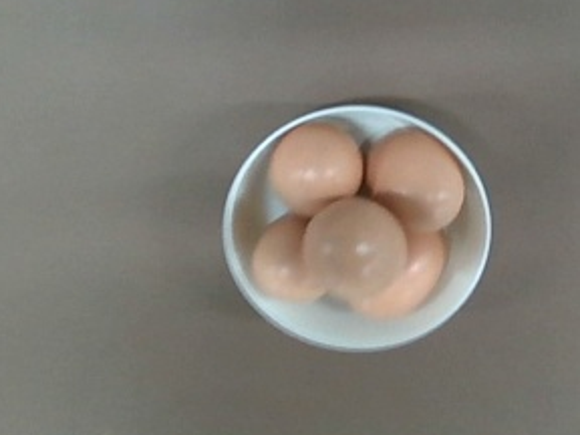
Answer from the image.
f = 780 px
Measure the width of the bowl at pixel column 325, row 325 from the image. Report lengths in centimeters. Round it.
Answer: Around 12 cm across.
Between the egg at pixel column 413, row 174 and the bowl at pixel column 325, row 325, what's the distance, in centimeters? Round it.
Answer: approx 9 cm
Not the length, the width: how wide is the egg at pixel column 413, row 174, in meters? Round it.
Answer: 0.05 m or so.
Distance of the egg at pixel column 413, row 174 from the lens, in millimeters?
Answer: Roughly 341 mm from the viewpoint.
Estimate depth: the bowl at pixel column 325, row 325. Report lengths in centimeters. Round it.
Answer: The camera is 38 cm from the bowl at pixel column 325, row 325.
